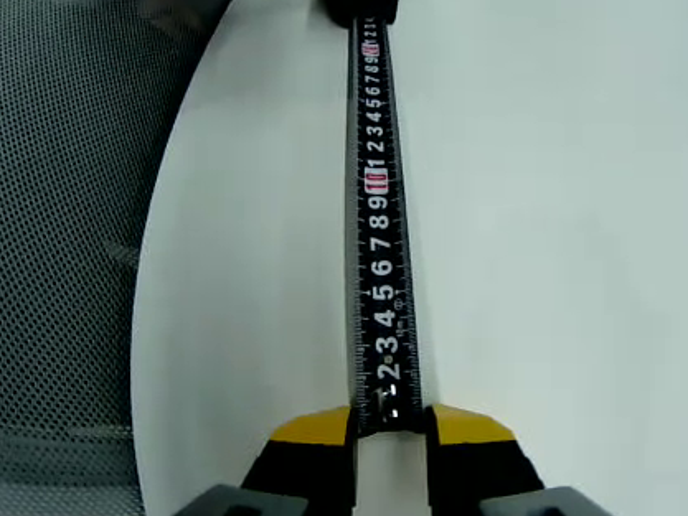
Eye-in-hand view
**camera to the surface at (540, 159) distance pls
Use centimetres.**
Approx. 15.3 cm.

**Checking: how far is the surface at (304, 17) from my camera right now (centimetres)?**
Approx. 22.7 cm.

**Tell me how far it is between the surface at (259, 327) and the surface at (304, 17). Use centimetres.**
Approx. 23.3 cm.

**I need to know: is the surface at (504, 310) over 10 cm from the camera?**
Yep.

**Tell me how far into the scene the surface at (129, 215) sits, measured from the camera. Use centimetres.**
Approx. 19.7 cm.

**Checking: how far is the surface at (296, 317) from my camera right now (centimetres)?**
Approx. 14.7 cm.

**I'd like the distance from the camera to the surface at (259, 327). Use centimetres.**
Approx. 14.9 cm.

**please estimate depth for the surface at (634, 421)
Use centimetres.**
Approx. 10.2 cm.

